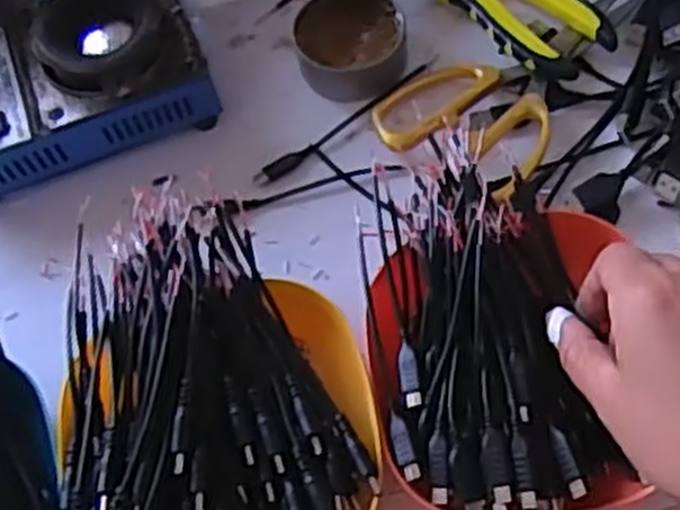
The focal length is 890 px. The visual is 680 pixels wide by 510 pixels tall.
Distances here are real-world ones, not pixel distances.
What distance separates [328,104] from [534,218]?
0.499 ft

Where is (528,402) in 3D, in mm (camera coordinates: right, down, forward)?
(81, 62, 378)

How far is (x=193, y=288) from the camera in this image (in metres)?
0.414

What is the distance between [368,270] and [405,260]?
0.060 feet

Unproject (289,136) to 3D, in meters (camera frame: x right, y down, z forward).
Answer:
(-0.027, -0.067, 0.508)

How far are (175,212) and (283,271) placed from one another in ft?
0.219

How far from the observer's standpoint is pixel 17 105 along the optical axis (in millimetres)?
488

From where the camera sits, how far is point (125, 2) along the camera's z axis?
487mm

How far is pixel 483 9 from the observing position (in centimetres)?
50.7

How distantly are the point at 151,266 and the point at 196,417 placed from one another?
0.242 ft

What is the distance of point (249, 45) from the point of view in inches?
21.26

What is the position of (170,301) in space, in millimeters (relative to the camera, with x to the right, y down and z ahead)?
(-74, 20, 408)

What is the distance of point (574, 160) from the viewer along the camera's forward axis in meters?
0.467

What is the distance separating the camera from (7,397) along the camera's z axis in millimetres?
418

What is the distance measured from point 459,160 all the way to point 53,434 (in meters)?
0.219

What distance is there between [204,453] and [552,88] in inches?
10.50

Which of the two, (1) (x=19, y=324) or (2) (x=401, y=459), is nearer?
(2) (x=401, y=459)

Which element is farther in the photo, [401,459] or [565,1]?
[565,1]

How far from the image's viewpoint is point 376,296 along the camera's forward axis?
0.417 meters

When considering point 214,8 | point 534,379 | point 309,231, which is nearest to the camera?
point 534,379

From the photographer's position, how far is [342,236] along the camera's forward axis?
471 millimetres

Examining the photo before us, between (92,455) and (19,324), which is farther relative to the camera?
(19,324)

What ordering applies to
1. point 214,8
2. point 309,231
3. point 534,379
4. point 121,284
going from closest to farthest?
point 534,379 → point 121,284 → point 309,231 → point 214,8
